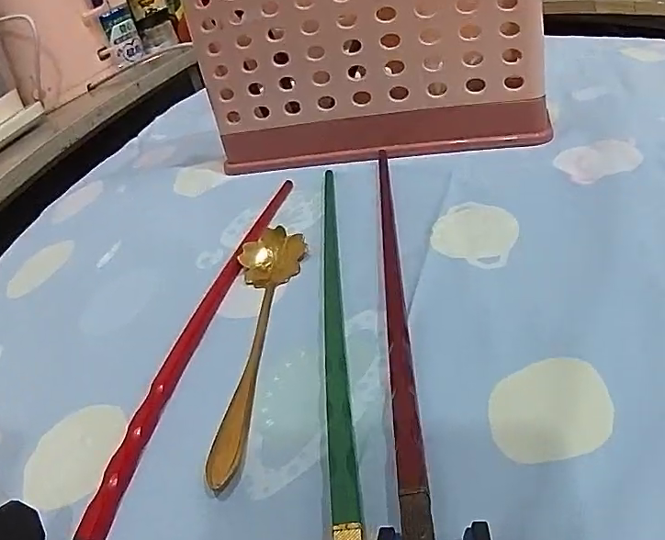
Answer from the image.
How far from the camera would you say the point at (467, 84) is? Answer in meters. About 0.28 m
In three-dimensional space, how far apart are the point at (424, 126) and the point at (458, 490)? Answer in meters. About 0.21 m
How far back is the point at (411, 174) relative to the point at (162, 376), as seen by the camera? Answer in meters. About 0.08 m
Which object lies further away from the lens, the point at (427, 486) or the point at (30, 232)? The point at (30, 232)
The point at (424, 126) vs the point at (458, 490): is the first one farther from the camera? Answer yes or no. Yes
